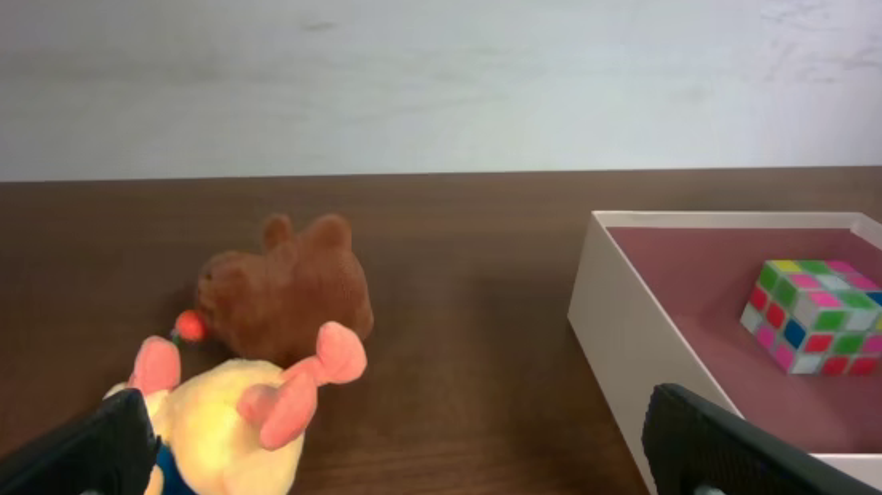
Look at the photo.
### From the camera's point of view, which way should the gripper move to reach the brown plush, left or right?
left

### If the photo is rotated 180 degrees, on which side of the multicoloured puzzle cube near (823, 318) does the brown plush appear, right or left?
right

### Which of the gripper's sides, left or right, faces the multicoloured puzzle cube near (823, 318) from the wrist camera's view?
right

